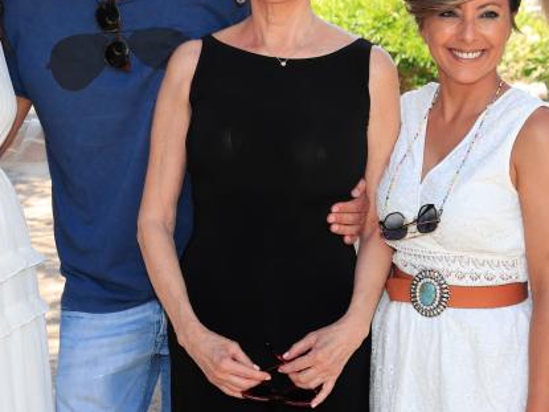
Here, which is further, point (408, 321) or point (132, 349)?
point (132, 349)

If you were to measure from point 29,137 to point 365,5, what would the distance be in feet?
12.3

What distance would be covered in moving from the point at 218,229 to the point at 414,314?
1.61 feet

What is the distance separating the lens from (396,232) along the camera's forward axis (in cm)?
253

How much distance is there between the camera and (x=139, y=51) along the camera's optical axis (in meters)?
3.02

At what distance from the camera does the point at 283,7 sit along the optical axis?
2.67m

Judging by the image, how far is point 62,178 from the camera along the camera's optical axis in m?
3.09

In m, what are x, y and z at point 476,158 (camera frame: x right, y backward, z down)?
(0.45, -2.50, -0.11)

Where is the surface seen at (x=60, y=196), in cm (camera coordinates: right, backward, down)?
(-61, -312, -3)

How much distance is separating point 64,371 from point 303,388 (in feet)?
2.74

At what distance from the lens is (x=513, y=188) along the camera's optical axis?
2.49 m

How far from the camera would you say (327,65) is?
8.62 feet

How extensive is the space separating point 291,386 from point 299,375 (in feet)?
0.20

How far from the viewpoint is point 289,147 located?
2584mm

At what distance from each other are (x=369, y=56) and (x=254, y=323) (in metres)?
0.69

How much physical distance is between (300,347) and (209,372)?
22cm

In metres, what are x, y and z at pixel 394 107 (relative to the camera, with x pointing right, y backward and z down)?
(0.28, -2.66, -0.23)

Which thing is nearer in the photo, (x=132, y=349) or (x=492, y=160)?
(x=492, y=160)

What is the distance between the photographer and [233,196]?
2618mm

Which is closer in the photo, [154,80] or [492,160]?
[492,160]

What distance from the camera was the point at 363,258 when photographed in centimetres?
263
